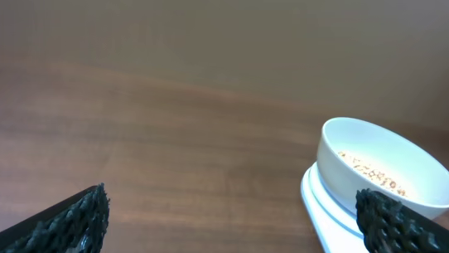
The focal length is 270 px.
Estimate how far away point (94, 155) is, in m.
0.351
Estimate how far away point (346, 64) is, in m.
0.652
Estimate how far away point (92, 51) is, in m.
0.558
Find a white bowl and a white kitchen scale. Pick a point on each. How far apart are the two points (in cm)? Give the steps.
White bowl: at (353, 135), depth ~ 41.3 cm
White kitchen scale: at (333, 219), depth ~ 32.3 cm
Offset in the image plane ~ 11.0 cm
Depth offset = 41.3 - 32.3 = 9.0 cm
Distance = sqrt(offset in the image plane**2 + depth offset**2) = sqrt(11.0**2 + 9.0**2) = 14.2 cm
